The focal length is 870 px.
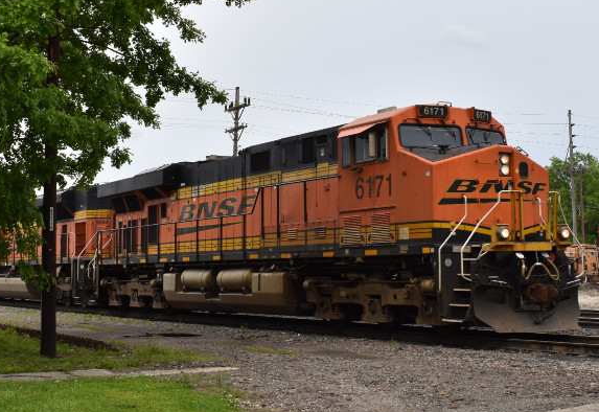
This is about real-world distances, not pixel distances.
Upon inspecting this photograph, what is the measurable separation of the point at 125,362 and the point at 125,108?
5.81 meters

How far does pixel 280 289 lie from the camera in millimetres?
18964

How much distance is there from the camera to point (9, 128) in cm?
1204

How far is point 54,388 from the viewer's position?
9.77 m

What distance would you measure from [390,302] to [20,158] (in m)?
7.17

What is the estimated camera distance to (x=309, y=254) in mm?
17969

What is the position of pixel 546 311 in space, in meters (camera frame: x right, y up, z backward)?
(4.30, -1.83, -15.09)

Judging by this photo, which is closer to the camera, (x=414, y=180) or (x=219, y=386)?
(x=219, y=386)

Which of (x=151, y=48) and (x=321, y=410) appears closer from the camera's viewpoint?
(x=321, y=410)

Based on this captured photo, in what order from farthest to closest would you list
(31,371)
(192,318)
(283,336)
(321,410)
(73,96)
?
(192,318), (283,336), (73,96), (31,371), (321,410)

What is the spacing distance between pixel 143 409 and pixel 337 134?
33.2 ft

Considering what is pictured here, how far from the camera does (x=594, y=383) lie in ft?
33.4

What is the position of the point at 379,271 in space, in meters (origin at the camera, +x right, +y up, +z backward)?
(1.56, -1.26, -16.85)

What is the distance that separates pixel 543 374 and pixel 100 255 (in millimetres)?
19312

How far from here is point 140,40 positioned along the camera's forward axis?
15952 millimetres

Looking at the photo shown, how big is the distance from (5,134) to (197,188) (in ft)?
38.9

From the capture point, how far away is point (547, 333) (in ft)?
52.4

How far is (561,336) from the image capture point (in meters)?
15.3

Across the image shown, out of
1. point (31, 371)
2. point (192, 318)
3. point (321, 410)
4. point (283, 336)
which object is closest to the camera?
point (321, 410)

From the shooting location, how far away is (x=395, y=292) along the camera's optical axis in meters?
16.1

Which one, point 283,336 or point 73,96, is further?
point 283,336

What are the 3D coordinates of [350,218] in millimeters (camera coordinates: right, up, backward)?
(998, -230, -16933)

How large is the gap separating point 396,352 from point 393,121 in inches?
171
